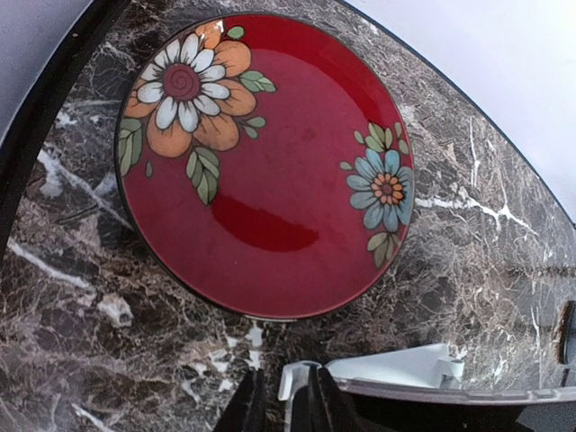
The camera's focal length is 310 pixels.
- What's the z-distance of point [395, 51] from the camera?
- approx. 21.0 cm
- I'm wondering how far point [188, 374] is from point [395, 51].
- approx. 25.9 cm
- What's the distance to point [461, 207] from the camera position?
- approx. 21.8 cm
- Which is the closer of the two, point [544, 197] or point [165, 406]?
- point [165, 406]
